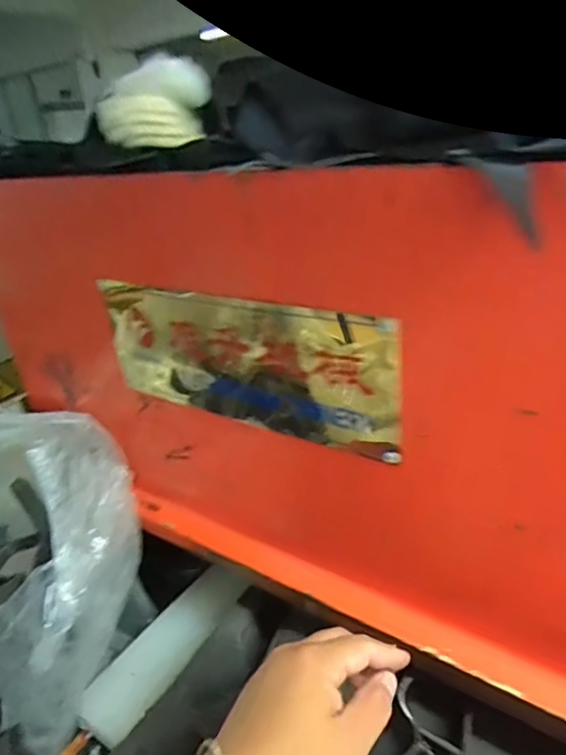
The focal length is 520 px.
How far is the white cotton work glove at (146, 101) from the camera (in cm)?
41.5
